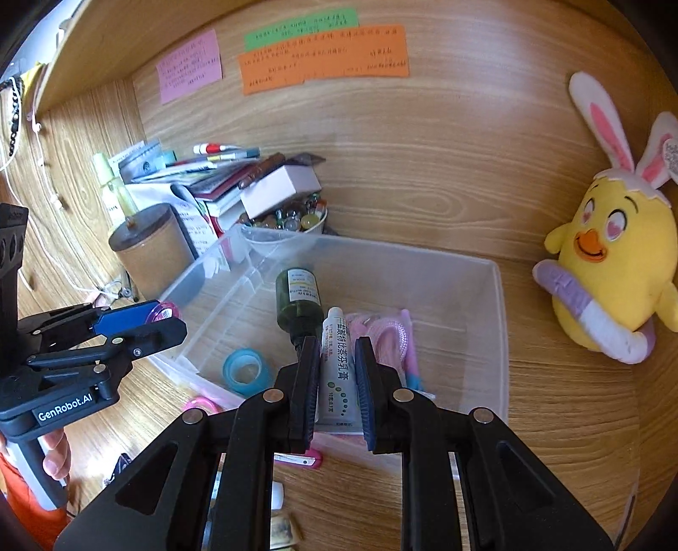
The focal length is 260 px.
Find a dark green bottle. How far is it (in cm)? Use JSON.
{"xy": [297, 297], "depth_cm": 21.8}
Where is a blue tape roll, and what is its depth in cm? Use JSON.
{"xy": [248, 375], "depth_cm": 20.2}
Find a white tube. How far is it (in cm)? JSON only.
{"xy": [337, 408], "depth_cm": 9.1}
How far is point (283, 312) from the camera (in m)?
0.216
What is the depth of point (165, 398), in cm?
19.6
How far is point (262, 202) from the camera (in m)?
0.281
